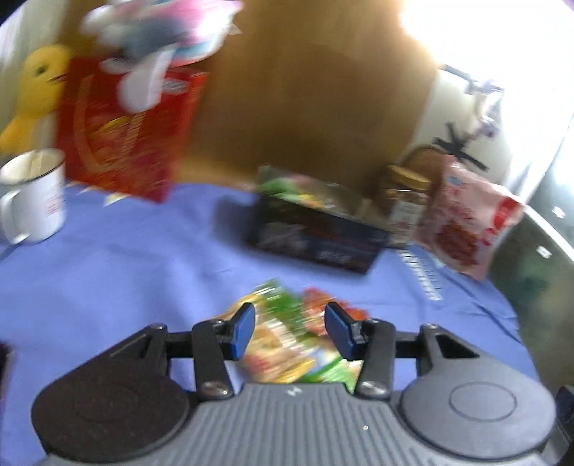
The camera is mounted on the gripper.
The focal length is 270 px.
which one is more distant the red box at 126,133 or point 390,151

Point 390,151

Tell me whether point 84,124 is closer to the camera than point 371,329.

No

How far away from the viewer does point 436,74 sit?

397 millimeters

Not the pixel distance, the real one: how far is the red box at 126,133 from point 353,162?

421 millimeters

Give me the depth of point 185,233.

327 millimeters

Compute the depth of point 391,85 in camera coordinates.

410 millimeters

How far is point 353,162 from where the picture was taken?

518 millimeters

